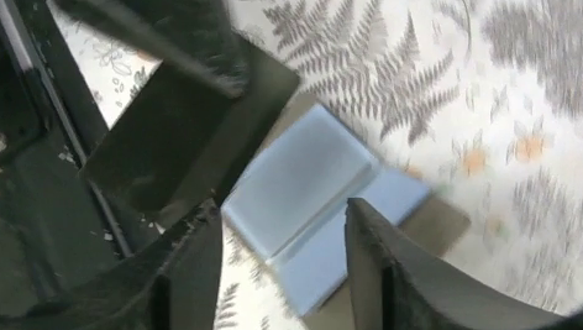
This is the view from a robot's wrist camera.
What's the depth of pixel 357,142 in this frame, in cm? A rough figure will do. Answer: 34 cm.
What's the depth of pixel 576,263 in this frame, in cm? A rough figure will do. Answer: 30 cm.
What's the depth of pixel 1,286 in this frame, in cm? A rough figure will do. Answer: 37 cm.
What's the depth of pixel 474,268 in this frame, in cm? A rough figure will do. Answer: 31 cm.
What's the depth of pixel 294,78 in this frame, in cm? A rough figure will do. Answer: 22 cm.
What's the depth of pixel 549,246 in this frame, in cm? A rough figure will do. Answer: 31 cm.
